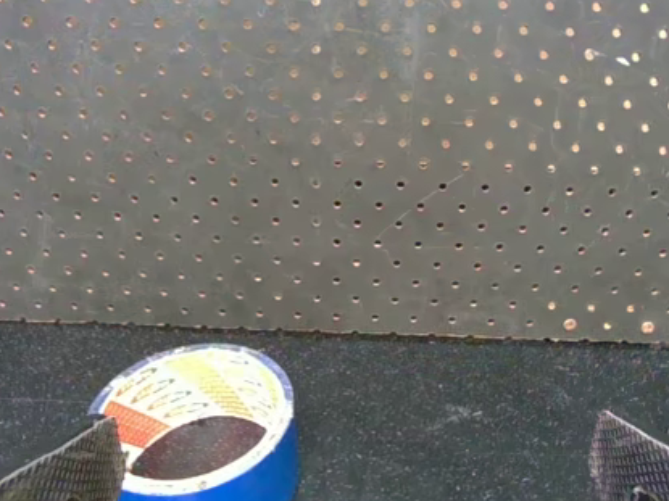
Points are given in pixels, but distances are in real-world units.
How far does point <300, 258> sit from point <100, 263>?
0.135 m
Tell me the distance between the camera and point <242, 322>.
0.364 m
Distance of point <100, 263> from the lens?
0.359 m
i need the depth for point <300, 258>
0.346 m
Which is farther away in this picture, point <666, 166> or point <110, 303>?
point <110, 303>
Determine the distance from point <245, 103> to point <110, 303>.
0.168 m
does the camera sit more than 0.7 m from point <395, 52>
nope
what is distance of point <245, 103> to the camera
0.317 m
